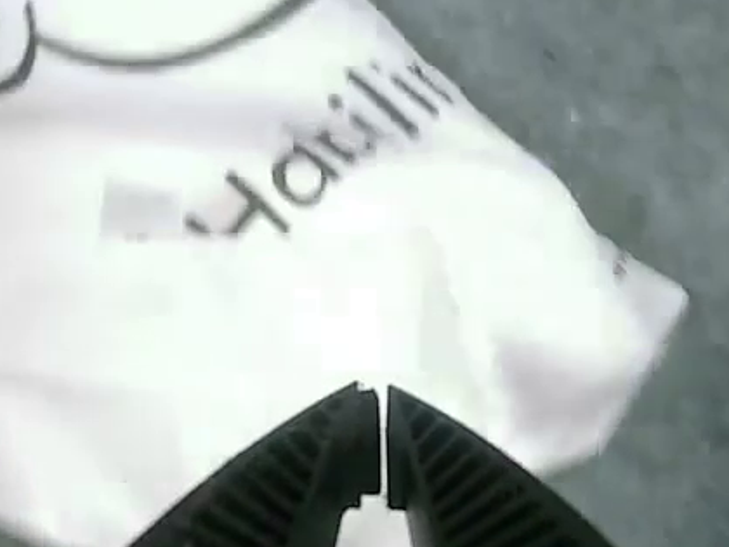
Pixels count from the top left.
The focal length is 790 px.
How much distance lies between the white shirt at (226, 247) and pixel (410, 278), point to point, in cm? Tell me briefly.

I get 4.5cm.

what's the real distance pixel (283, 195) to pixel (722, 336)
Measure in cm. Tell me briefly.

Close to 11.9cm.

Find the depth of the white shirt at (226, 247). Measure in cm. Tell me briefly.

I'd estimate 19.6cm.

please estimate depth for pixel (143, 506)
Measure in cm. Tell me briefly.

It's about 21.4cm away.

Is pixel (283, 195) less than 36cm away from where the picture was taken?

yes

